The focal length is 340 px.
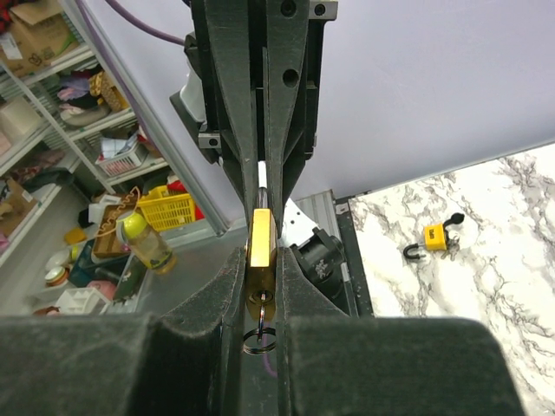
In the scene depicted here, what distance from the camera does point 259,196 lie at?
167 mm

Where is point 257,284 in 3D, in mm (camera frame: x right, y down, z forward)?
(-8, 27, 123)

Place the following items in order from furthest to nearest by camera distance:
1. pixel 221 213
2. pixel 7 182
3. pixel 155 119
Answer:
pixel 7 182 > pixel 221 213 > pixel 155 119

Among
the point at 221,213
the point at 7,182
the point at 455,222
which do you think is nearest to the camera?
the point at 455,222

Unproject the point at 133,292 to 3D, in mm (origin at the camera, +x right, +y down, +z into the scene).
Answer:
(-360, 204, 837)

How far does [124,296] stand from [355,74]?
28.91 inches

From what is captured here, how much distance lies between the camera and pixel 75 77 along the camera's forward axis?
6.853ft

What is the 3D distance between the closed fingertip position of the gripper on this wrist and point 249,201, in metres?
0.031

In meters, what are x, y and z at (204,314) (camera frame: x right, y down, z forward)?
(-0.018, 0.024, 0.079)

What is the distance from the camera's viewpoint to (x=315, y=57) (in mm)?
203

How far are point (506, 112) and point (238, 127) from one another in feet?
2.496

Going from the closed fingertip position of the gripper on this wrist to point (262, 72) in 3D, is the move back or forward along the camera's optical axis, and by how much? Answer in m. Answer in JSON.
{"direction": "forward", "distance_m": 0.027}

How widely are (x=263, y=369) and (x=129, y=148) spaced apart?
2045 mm

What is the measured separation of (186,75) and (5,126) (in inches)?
78.94

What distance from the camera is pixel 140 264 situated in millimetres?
897

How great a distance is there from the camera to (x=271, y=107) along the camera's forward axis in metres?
0.171

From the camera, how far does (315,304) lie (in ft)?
0.281

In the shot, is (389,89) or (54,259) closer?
(389,89)

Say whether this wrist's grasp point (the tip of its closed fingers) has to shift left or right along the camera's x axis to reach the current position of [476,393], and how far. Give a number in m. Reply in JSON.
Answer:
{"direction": "right", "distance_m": 0.024}

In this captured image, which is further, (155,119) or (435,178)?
(435,178)

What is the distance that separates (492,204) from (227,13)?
0.658 meters

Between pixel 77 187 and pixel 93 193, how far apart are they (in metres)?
0.124

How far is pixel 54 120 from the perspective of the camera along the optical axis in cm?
215.5

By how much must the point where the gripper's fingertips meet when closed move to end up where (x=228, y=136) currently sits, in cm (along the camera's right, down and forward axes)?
(-2.4, -6.3, 5.3)

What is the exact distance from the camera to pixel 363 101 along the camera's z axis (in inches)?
27.76

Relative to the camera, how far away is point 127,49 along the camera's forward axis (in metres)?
0.618

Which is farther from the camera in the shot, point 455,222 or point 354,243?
point 354,243
